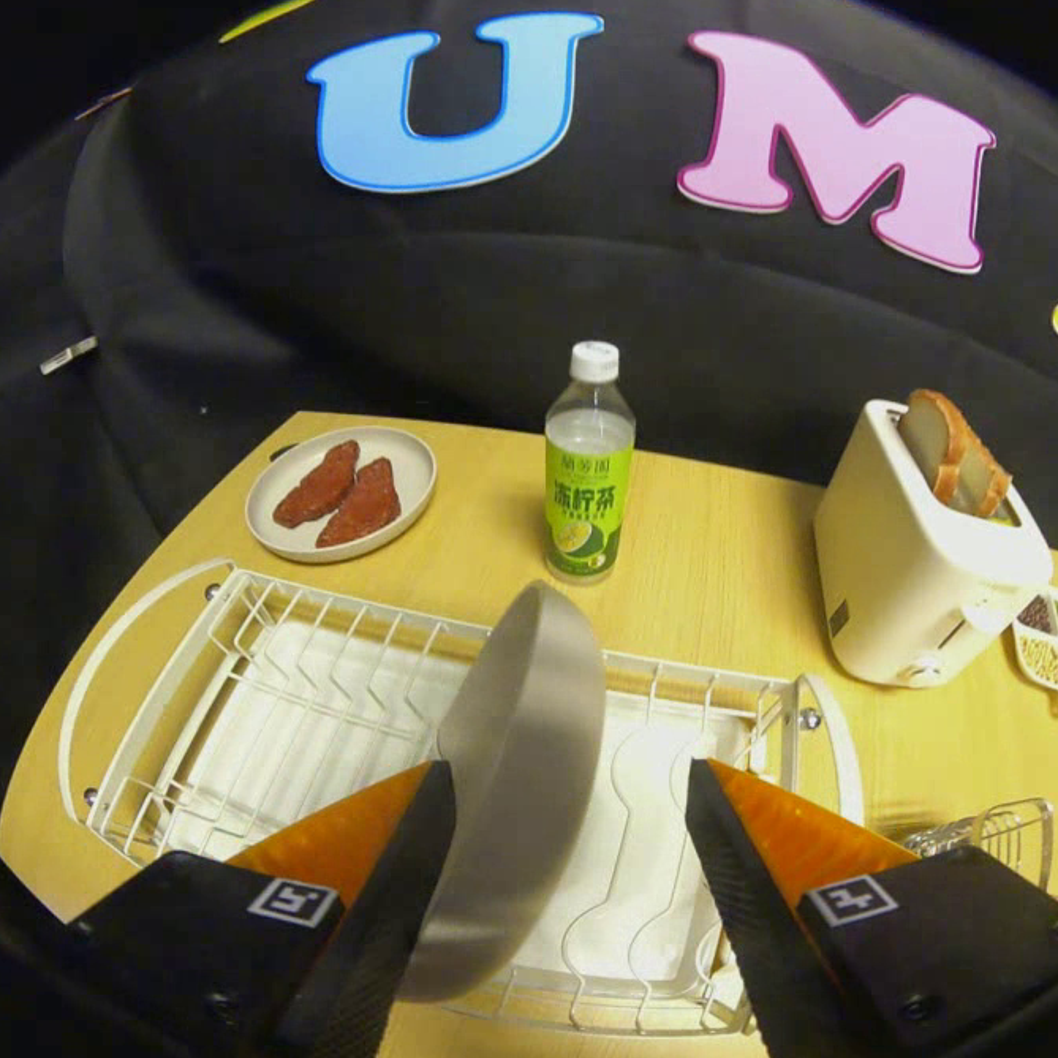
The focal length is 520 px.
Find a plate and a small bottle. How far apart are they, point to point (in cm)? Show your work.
Plate: at (381, 443), depth ≈ 51.2 cm
Small bottle: at (592, 427), depth ≈ 30.7 cm
Gap across the image ≈ 22.7 cm
Depth gap = 51.2 - 30.7 = 20.5 cm
Total distance = √(gap across the image² + depth gap²) = √(22.7² + 20.5²) = 30.6 cm
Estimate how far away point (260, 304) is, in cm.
50.5
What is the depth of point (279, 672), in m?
0.321
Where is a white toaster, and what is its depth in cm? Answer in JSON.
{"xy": [937, 573], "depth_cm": 25.9}
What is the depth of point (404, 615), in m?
0.293
